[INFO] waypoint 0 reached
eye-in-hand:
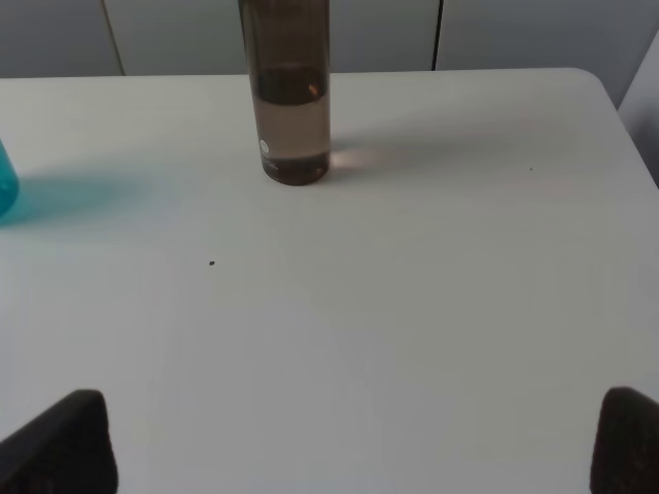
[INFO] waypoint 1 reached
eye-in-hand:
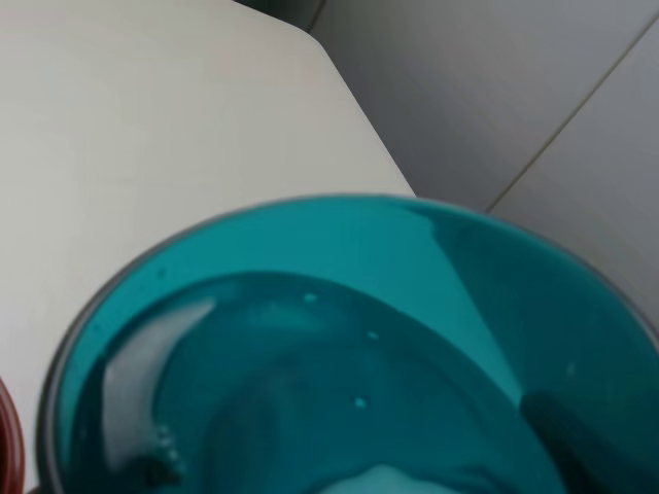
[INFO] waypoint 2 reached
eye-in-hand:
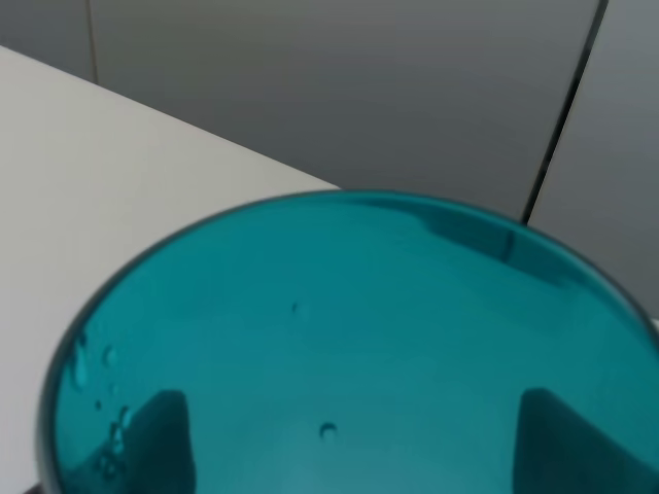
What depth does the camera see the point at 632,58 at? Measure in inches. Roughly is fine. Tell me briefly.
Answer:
Depth: 14 inches.
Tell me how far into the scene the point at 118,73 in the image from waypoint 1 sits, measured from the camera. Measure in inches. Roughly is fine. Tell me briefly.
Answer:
I'd estimate 15 inches.
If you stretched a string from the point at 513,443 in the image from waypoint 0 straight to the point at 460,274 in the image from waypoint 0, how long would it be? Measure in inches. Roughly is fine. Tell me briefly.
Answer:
About 5 inches, straight-line.
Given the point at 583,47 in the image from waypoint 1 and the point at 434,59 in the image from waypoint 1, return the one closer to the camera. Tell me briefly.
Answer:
The point at 583,47 in the image from waypoint 1 is closer.
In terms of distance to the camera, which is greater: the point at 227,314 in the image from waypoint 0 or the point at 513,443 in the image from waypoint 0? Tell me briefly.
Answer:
The point at 227,314 in the image from waypoint 0, it's more distant.
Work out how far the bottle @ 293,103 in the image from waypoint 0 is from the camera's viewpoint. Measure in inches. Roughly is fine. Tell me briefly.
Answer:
The depth is 20 inches.
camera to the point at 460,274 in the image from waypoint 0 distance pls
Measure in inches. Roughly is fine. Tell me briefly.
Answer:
The camera is 19 inches from the point at 460,274 in the image from waypoint 0.
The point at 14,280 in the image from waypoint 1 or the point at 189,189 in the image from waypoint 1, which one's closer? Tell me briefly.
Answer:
I'd say the point at 14,280 in the image from waypoint 1.
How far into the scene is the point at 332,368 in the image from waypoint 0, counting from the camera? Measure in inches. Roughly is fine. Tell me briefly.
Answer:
Depth: 17 inches.
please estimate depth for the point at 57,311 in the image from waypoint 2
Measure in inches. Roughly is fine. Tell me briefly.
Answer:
Approximately 10 inches.
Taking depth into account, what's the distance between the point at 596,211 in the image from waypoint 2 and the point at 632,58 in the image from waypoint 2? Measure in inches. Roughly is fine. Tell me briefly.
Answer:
Somewhere around 4 inches.
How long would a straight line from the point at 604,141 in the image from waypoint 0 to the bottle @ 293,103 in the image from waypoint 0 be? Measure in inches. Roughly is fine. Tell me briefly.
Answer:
Looks like 12 inches.
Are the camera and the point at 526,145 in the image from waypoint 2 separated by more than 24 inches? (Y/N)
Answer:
N
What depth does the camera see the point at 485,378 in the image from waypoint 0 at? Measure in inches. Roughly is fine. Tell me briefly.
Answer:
Around 17 inches.
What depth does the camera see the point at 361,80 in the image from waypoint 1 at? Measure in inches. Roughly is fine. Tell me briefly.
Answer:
It's about 26 inches away.
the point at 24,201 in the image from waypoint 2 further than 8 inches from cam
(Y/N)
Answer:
Y
